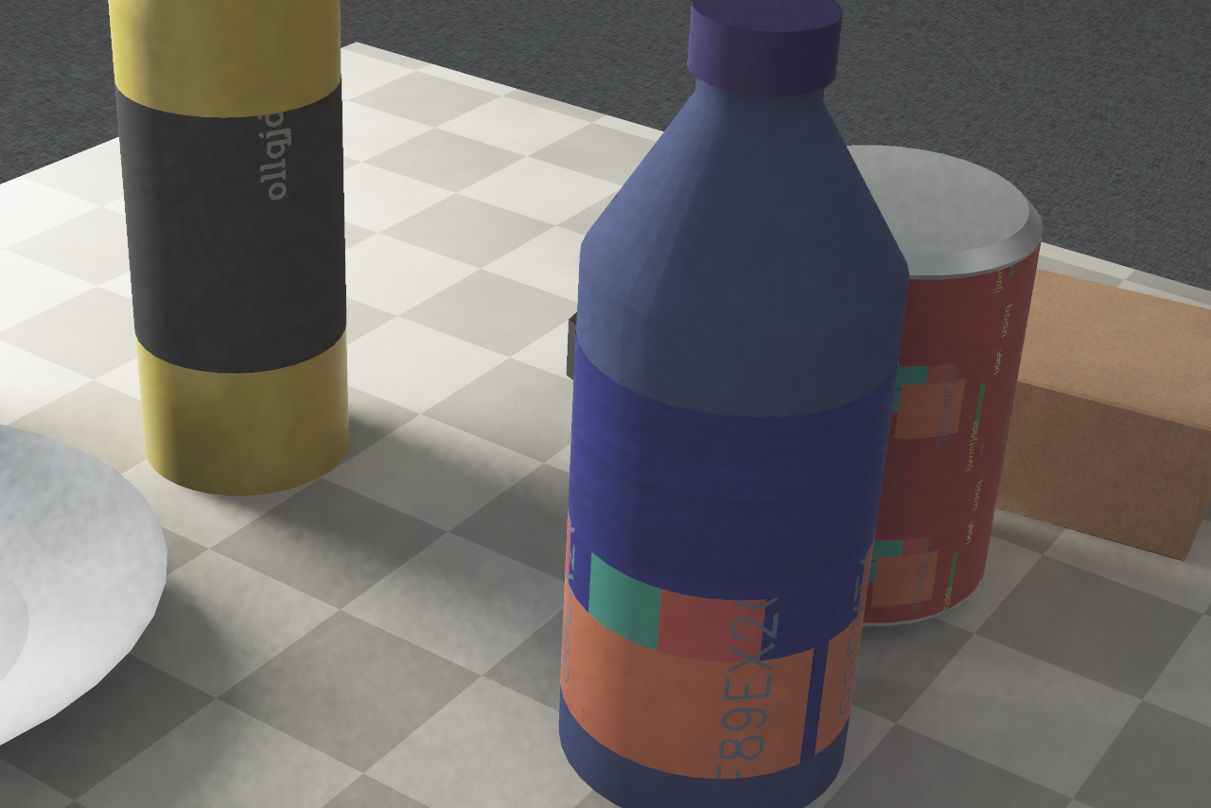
Give me the depth of the bottle @ (728, 433).
Around 0.401 meters
what is distance between pixel (1149, 114) and pixel (504, 641)
Around 2.542 meters
depth from camera for pixel (171, 238)
Around 0.528 meters
Which sits further from the lens, pixel (2, 715) or pixel (1149, 114)?
Pixel (1149, 114)
What's the depth to pixel (842, 58)?
Around 3.015 meters
